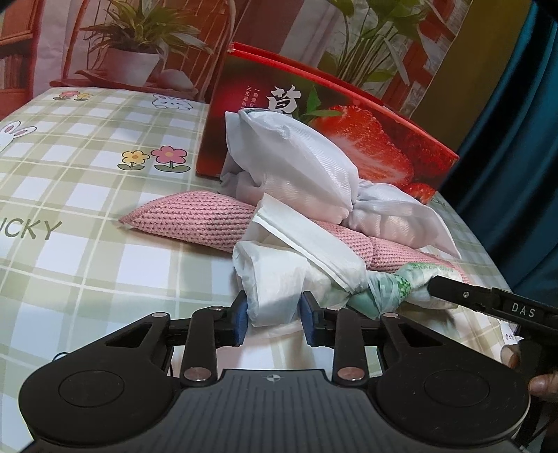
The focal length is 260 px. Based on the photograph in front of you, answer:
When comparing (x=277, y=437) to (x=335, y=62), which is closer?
(x=277, y=437)

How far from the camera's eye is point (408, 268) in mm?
203

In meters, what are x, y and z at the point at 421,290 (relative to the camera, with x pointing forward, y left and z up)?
(0.195, -0.128, -0.048)

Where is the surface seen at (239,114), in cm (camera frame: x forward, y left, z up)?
(19.0, 2.7, 9.7)

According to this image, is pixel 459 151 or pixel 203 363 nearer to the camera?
pixel 203 363

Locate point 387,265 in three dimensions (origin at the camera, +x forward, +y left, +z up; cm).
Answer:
(22.2, -10.4, -2.7)

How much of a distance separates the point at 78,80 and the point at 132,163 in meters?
0.503

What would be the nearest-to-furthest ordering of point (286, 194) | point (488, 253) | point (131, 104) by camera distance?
point (286, 194)
point (131, 104)
point (488, 253)

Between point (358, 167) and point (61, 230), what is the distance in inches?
11.17

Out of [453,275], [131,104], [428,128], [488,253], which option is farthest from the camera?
[428,128]

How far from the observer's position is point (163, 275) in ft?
0.527

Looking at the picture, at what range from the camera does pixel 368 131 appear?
0.234 m

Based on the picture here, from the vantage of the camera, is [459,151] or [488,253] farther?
[459,151]

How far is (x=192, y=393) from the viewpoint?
0.051 m

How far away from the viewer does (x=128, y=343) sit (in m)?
0.076

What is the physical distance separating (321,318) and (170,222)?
0.392 feet

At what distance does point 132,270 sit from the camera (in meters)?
0.154

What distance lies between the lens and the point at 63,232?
0.146m

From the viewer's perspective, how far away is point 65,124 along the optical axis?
0.232 meters

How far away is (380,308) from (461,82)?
2.559 ft

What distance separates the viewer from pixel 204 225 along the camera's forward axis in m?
0.176

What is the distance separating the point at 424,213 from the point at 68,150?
14.89 inches

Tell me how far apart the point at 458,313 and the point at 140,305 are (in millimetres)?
328
